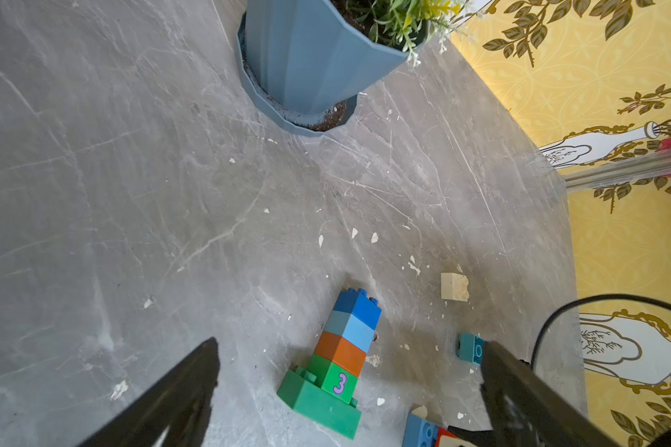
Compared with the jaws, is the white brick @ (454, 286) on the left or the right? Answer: Right for the white brick @ (454, 286).
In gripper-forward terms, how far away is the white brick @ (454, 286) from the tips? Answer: 20.3cm.
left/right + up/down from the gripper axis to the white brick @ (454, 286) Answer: It's 14.2cm right and 15.7cm down.
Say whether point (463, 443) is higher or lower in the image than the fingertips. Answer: Point (463, 443) is lower in the image.
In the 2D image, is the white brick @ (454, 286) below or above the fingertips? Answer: In the 2D image, the white brick @ (454, 286) is above the fingertips.
